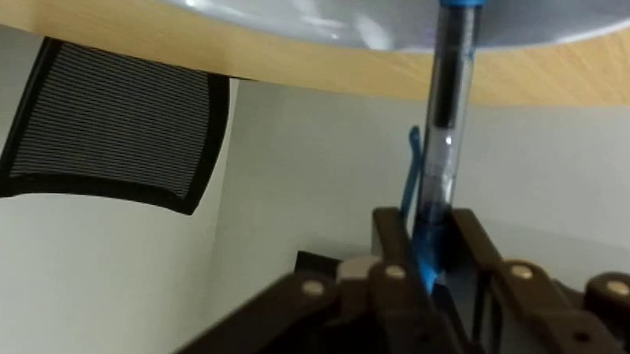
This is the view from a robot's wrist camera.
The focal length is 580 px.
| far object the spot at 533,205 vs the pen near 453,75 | spot at 533,205 |
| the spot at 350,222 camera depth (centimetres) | 169.5 |
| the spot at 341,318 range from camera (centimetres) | 11.9 |
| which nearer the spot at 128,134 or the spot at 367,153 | spot at 128,134 |
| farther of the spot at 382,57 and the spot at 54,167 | spot at 54,167 |
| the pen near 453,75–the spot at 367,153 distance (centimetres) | 153.8 |
